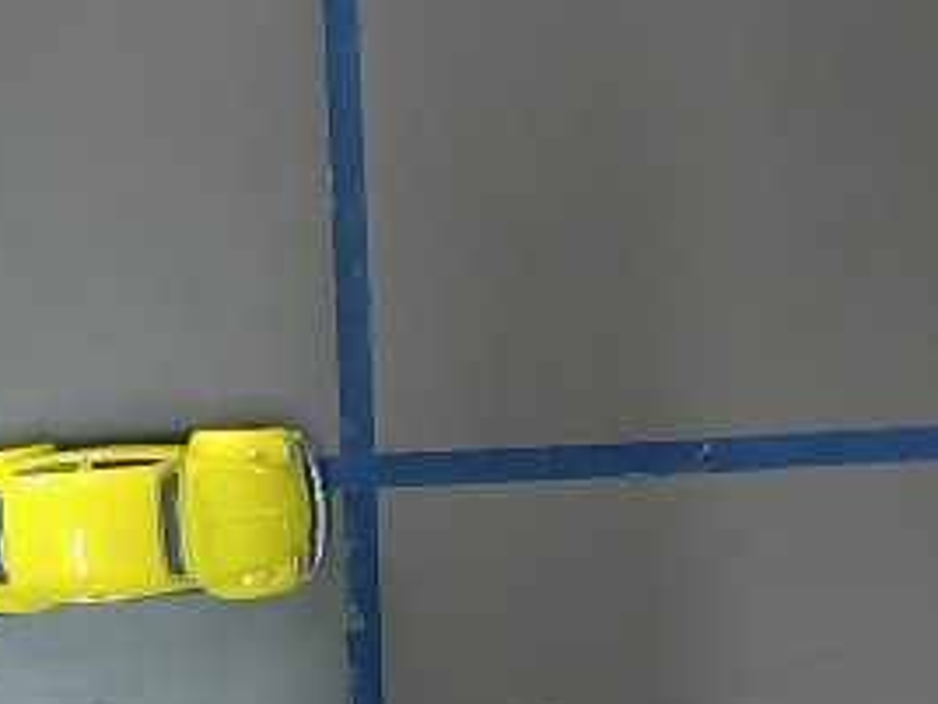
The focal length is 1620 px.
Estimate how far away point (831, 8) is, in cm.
46.7
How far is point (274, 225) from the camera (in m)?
0.470
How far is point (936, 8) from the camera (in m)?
0.467
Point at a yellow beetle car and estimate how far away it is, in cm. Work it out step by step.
Location: (40, 530)
Edge pixels: (119, 445), (129, 595)
Size in the image = sqrt((129 - 119)^2 + (595 - 445)^2) = 150 px
True size: about 4.2 cm
Depth = focal length * true size / size in the image = 1620 * 4.2 / 150 = 45.4 cm
